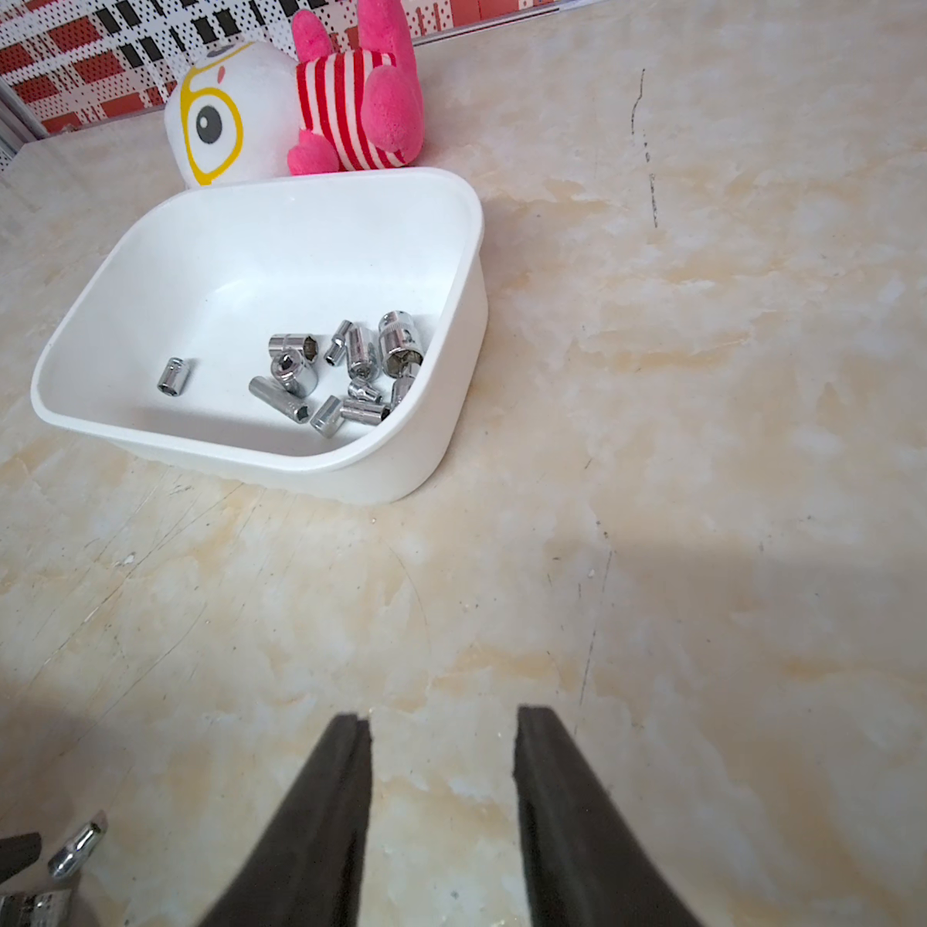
The gripper's remaining advance to be level with the small socket at (x=263, y=388) is 23cm.
The gripper's remaining advance to be level with the plush doll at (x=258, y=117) is 35cm.
The arm's lateral step to align the jaws with the plush doll is 12cm left.
Relative to my fingers, the small socket at (x=263, y=388) is on my left.
As shown by the wrist cam, the gripper reaches the plush doll in aim by moving up.
